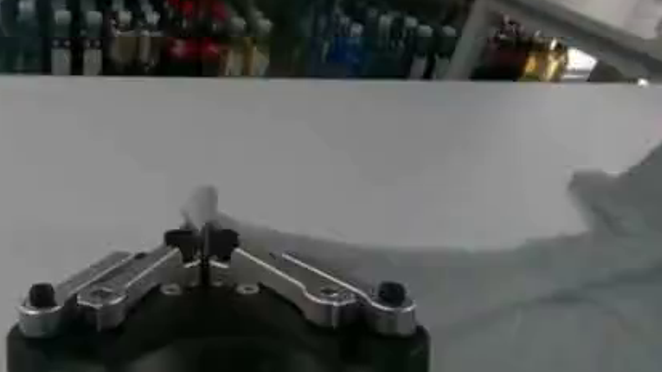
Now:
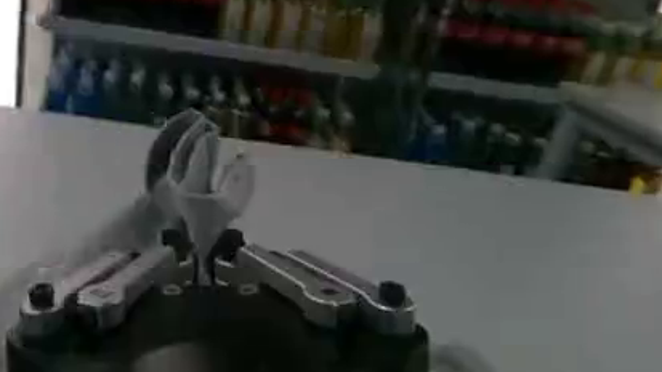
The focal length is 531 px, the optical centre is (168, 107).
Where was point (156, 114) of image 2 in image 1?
[55, 47]
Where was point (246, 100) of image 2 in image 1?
[155, 18]
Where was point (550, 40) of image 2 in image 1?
out of view
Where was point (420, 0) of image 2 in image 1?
out of view
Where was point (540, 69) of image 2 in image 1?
out of view
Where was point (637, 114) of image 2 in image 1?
out of view
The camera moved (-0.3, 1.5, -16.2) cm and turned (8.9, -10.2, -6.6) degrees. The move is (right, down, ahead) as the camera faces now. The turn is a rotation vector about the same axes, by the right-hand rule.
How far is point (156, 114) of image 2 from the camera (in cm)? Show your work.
In image 1: (55, 47)
Lens distortion: small
With the camera's turn undone = (55, 47) rotated by (-8.9, 10.2, 6.6) degrees = (154, 123)
Disparity in y = 123 - 114 = 9 px, too small to triangulate
Depth ~ 143.3 cm
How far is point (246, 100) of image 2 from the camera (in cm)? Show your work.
In image 1: (155, 18)
Lens distortion: small
With the camera's turn undone = (155, 18) rotated by (-8.9, 10.2, 6.6) degrees = (255, 105)
Disparity in x = 255 - 246 = 9 px, too small to triangulate
Depth ~ 147.1 cm
